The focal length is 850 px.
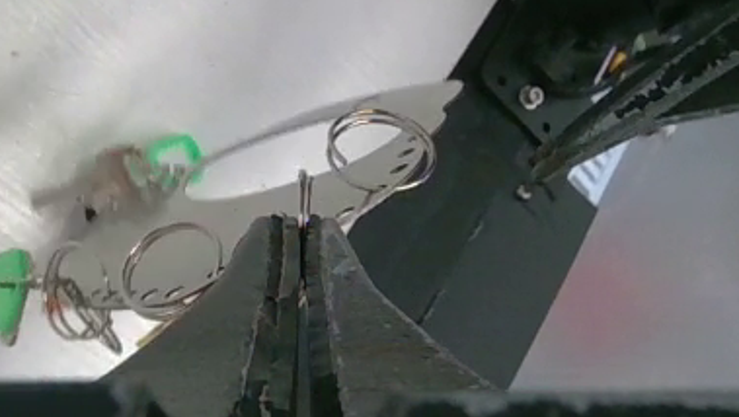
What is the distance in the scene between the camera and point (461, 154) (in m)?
0.469

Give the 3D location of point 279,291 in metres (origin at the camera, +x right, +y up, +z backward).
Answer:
(-0.012, -0.010, -0.108)

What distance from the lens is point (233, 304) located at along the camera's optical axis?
3.99 inches

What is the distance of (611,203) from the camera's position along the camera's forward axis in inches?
20.94

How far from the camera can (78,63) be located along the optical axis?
0.357m

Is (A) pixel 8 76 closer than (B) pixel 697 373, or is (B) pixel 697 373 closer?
(A) pixel 8 76

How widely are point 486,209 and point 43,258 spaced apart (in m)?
0.238

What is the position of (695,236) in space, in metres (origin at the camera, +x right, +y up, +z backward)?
(0.212, -0.017, -0.572)

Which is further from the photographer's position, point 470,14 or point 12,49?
point 470,14

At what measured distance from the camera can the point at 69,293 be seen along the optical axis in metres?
0.340

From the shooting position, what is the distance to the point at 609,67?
520 millimetres

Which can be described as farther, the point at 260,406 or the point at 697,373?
the point at 697,373

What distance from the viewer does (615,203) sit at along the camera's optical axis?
53.3cm

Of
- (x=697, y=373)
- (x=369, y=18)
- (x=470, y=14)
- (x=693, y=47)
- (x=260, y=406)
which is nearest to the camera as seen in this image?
(x=260, y=406)

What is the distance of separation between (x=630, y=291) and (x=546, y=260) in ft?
0.234

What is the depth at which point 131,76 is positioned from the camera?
1.212 ft

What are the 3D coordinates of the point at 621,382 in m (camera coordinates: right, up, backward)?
(0.147, -0.102, -0.520)

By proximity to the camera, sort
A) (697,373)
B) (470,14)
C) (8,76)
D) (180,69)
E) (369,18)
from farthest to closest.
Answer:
(697,373) → (470,14) → (369,18) → (180,69) → (8,76)

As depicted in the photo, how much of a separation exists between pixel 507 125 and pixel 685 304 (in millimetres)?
177

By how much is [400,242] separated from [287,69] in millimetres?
107

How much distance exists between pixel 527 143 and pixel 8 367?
30.1 centimetres

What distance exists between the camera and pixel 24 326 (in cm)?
33.8

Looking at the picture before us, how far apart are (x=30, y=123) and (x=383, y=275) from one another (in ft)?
0.613
